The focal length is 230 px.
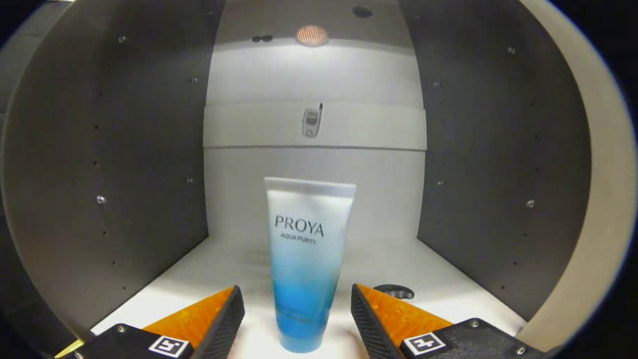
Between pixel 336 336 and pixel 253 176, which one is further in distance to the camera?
pixel 253 176

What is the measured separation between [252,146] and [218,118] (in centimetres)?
7.5

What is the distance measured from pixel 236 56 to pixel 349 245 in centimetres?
38.2

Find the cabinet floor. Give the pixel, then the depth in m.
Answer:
[195, 275], 0.211 m

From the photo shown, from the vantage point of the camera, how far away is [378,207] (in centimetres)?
33.6

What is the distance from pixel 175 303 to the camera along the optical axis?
0.502 ft

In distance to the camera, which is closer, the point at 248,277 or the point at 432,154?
the point at 248,277

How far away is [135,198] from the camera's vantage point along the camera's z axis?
6.65 inches

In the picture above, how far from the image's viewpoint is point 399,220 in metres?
0.342

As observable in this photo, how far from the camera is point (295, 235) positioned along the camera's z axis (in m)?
0.101

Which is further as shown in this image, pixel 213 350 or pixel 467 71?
pixel 467 71

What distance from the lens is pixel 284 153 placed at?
1.052ft

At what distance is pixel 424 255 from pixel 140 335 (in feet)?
1.054

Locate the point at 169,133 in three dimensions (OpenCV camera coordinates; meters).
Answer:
(-0.172, -0.065, 0.228)

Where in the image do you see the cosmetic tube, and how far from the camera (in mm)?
(305, 263), 102 mm

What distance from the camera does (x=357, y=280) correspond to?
228mm

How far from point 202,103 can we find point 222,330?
1.096 ft

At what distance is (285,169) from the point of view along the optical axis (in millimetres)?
322

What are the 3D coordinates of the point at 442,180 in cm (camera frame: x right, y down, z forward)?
(16.8, 0.0, 28.8)

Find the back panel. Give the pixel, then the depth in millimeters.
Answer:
(265, 83), 317 millimeters
